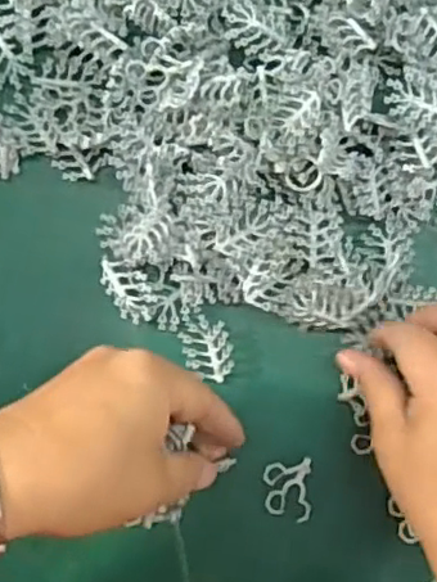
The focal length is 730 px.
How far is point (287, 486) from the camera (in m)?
0.39
